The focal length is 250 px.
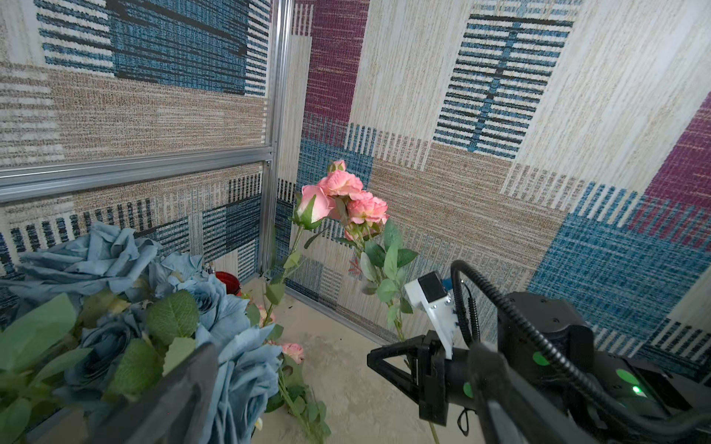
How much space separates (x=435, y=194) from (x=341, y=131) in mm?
268

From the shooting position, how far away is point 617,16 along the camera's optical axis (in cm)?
37.7

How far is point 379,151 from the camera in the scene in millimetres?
592

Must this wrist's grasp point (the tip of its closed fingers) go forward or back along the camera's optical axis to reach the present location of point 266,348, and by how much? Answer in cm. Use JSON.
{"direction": "forward", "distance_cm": 9.7}

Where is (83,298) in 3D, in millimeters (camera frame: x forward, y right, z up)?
(191, -201, -60)

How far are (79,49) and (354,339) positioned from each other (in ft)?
2.36

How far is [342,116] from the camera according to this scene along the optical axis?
0.61 meters

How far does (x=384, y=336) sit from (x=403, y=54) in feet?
2.27

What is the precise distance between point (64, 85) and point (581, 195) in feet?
2.70

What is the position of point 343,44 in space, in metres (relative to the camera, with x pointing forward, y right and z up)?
(0.559, -0.001, 0.361)

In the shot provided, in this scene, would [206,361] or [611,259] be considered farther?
[611,259]

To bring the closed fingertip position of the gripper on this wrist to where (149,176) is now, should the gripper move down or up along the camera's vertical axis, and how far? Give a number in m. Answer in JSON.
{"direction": "up", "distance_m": 0.113}

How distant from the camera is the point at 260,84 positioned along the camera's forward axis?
2.009 feet

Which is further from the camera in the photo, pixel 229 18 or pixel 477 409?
pixel 229 18

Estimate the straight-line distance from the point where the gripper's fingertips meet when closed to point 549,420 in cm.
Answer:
6.1

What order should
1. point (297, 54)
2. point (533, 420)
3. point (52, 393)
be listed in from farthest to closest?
1. point (297, 54)
2. point (52, 393)
3. point (533, 420)

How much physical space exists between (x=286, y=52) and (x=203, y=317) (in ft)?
2.02

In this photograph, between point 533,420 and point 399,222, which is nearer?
point 533,420

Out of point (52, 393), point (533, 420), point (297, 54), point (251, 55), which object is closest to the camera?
point (533, 420)

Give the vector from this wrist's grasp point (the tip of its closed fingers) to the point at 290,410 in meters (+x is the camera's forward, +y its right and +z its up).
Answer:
(0.385, -0.103, -0.303)

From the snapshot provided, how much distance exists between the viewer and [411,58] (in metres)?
0.51

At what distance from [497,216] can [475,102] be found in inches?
8.78

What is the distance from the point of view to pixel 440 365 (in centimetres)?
27.4

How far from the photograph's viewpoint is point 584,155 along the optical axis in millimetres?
440

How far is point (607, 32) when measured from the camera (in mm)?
386

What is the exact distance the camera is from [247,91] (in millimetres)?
589

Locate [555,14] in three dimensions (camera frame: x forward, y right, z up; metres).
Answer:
(0.402, 0.344, 0.306)
